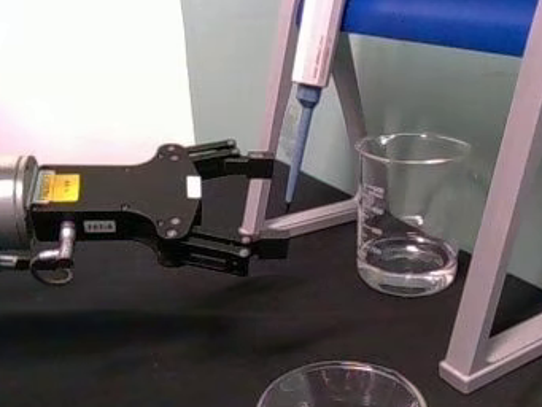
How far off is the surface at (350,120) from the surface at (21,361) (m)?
approximately 0.382 m
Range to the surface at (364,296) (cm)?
approximately 50.9 cm
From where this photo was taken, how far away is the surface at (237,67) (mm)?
approximately 897 mm
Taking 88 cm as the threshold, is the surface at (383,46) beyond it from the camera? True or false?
false
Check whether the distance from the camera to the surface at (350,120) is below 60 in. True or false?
true
